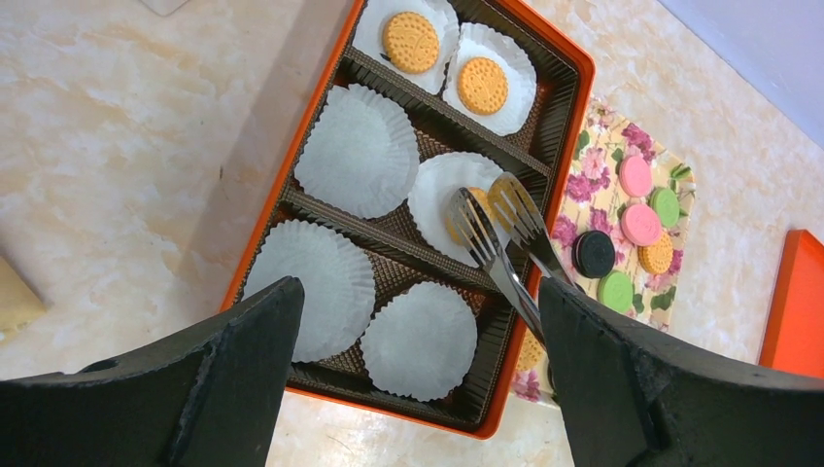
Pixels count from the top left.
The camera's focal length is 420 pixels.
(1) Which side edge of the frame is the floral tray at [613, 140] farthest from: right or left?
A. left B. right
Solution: A
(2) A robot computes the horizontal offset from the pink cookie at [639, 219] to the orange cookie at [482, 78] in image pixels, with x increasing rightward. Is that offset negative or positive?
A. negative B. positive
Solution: A
